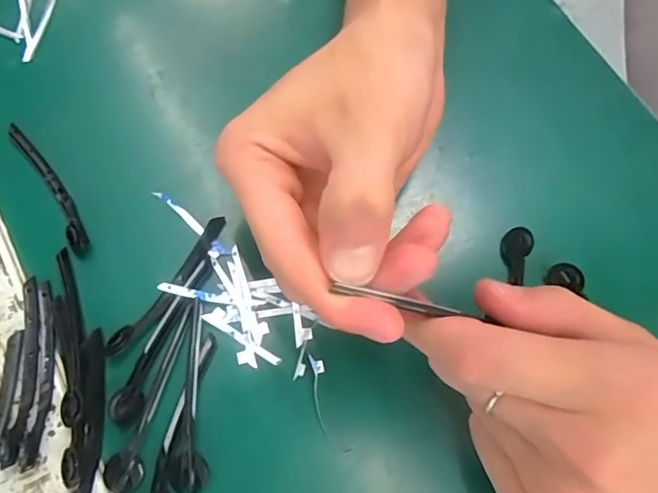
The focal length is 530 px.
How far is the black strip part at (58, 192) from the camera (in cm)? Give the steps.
Edges: (13, 123), (85, 256)
Real size: about 6.8 cm
Apparent size = sqrt((85 - 13)^2 + (256 - 123)^2) = 151 px
Depth = focal length * real size / apparent size = 530 * 6.8 / 151 = 23.9 cm
